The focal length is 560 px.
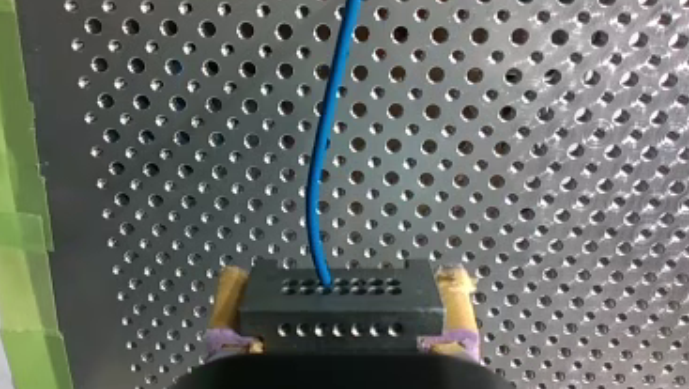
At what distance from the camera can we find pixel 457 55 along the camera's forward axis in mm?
297

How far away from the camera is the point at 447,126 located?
0.31m

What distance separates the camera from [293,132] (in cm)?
31.1

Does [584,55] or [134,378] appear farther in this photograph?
[134,378]

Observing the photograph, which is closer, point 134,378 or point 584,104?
point 584,104

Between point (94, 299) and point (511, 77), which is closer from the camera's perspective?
point (511, 77)

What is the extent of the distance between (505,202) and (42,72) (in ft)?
0.86

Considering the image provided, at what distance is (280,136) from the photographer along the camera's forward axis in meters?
0.31

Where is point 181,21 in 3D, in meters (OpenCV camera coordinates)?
(-0.082, -0.087, 0.285)

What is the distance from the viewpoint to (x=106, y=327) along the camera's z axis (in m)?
0.38

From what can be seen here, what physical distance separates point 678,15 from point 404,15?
0.415 ft

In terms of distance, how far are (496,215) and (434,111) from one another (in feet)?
0.24

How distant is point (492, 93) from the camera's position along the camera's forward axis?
0.979ft

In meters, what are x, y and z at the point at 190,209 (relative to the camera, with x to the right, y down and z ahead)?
(-0.092, 0.009, 0.336)

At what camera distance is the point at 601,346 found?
369mm

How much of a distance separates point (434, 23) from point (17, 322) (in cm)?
32.8

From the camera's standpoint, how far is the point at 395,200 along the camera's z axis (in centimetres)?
32.9
